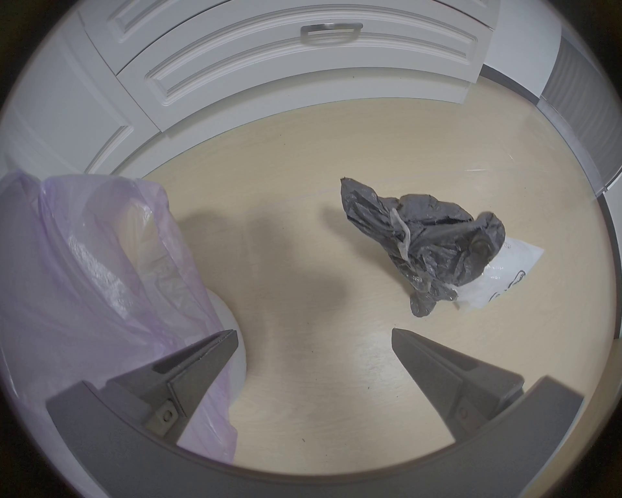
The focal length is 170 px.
In this picture, how far from the camera is the spot at (213, 354)? Report lengths in centimetres. Roughly is fine. 6 centimeters.
Could you work out the distance between the spot at (213, 354) and the spot at (309, 102)? Report lengths in centimetres. Roughly is fine. 45 centimeters.
Which lies at the greater depth: the spot at (309, 102) or the spot at (463, 241)? The spot at (309, 102).
Which is closer to the camera if you compare the spot at (261, 119) and the spot at (397, 276)? The spot at (397, 276).
distance from camera to the spot at (361, 225)? Report lengths in centimetres. Roughly is fine. 12 centimeters.
What's the distance to the spot at (183, 142) from the camera position? Report lengths in centimetres. Roughly is fine. 31 centimeters.
What's the straight distance from the spot at (361, 225) over to the spot at (397, 276)? Report lengths in centimetres. Roughly is fine. 10 centimeters.
